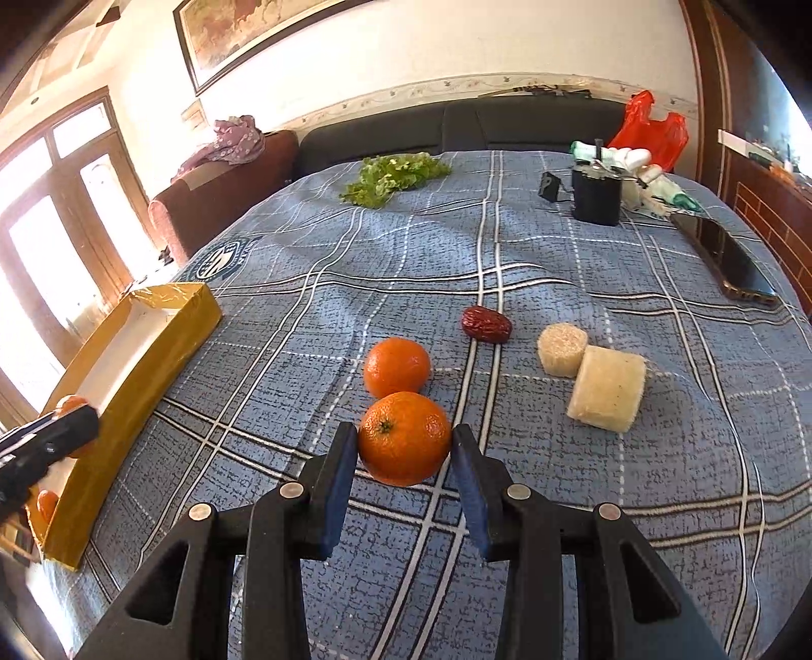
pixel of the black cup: (597, 196)
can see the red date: Yes
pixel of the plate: No plate visible
